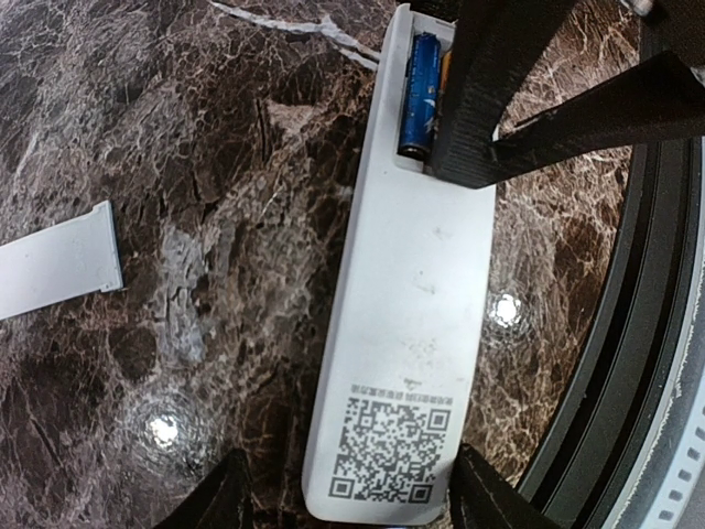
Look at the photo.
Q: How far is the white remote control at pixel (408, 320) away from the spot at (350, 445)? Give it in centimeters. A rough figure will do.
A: 3cm
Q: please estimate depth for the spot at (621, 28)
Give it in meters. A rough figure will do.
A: 0.14m
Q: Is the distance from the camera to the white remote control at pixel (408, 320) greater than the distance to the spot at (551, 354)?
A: no
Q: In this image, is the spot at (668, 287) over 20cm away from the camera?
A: no
